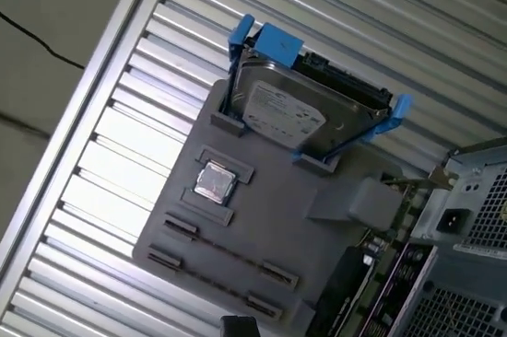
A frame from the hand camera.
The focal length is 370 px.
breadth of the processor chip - 1.4 inches
